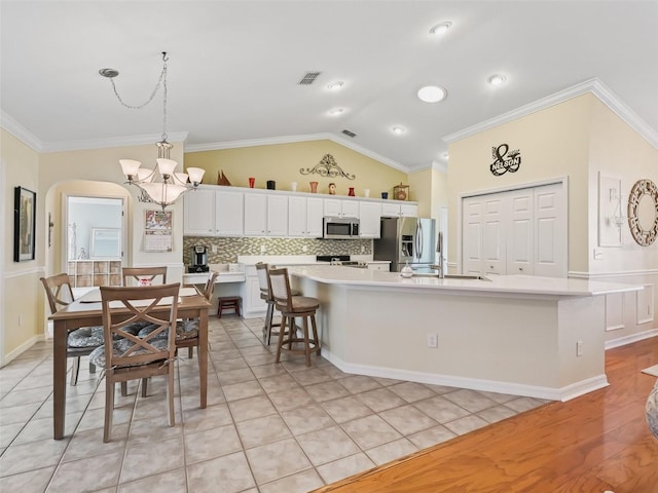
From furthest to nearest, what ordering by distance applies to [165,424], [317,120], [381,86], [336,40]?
[317,120] → [381,86] → [336,40] → [165,424]

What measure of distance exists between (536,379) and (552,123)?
3.12 metres

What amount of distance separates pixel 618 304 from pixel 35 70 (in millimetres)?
6356

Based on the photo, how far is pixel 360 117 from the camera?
5758 mm

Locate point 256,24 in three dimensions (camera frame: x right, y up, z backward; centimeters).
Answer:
(-57, 175, -269)

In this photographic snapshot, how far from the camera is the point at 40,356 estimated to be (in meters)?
3.69

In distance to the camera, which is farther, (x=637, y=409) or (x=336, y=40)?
(x=336, y=40)

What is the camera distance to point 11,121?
3.39m

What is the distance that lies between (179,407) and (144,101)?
3021mm

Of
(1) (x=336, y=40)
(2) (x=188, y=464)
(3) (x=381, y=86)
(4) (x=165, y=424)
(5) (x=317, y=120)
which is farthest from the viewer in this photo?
(5) (x=317, y=120)

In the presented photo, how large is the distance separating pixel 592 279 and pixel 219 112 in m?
4.94

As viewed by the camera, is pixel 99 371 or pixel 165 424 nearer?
pixel 165 424

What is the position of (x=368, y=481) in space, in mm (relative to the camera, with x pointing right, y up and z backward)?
(205, -1215, -1771)

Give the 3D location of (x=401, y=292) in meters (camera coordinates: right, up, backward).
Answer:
(0.65, -0.41, -3.08)

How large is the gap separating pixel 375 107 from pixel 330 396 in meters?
4.29

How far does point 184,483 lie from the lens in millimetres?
1751

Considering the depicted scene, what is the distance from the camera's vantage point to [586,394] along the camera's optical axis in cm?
279

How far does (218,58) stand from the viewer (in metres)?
3.06

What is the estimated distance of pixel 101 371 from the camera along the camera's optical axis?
3.27 meters

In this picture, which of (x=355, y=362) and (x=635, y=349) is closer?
(x=355, y=362)

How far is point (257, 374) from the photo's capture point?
3223mm

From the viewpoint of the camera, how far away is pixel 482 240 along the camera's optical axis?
16.9ft

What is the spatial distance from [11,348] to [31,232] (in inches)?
50.4
